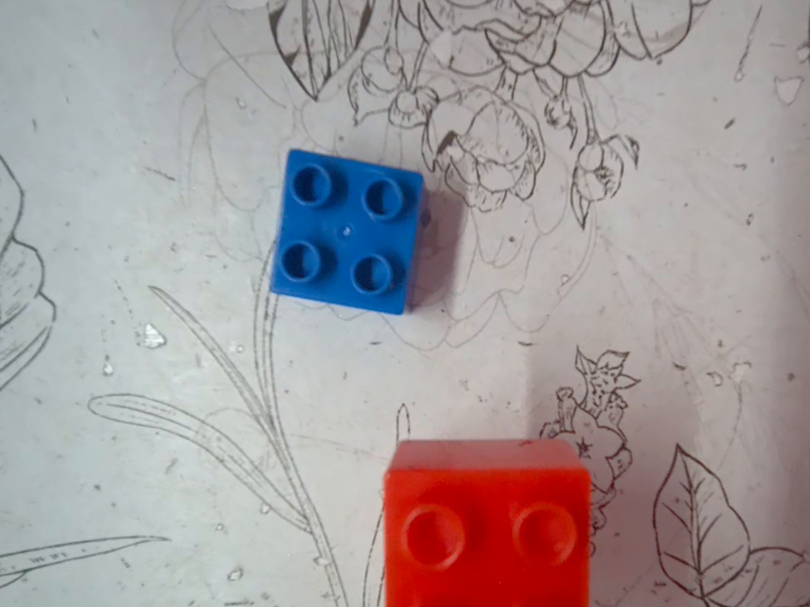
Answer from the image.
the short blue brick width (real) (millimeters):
31
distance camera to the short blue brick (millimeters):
129
